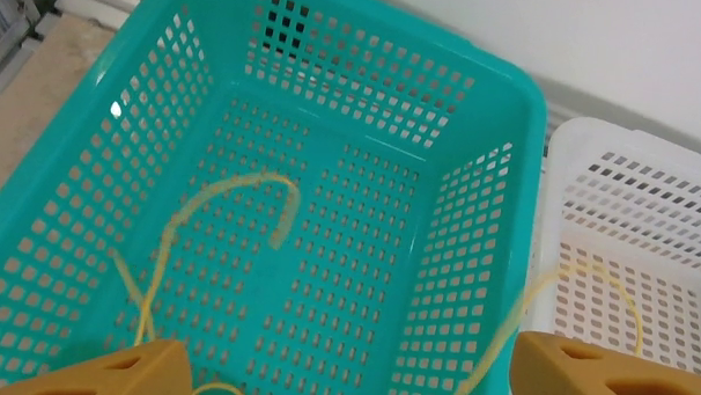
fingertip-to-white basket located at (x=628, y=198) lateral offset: right by 0.221 m
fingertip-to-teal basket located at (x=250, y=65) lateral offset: left by 0.076 m
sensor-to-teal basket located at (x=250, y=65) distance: 0.358 m
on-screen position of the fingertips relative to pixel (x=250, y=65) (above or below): below
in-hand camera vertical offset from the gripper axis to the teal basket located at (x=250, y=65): up by 0.004 m
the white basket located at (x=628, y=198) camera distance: 0.349 m
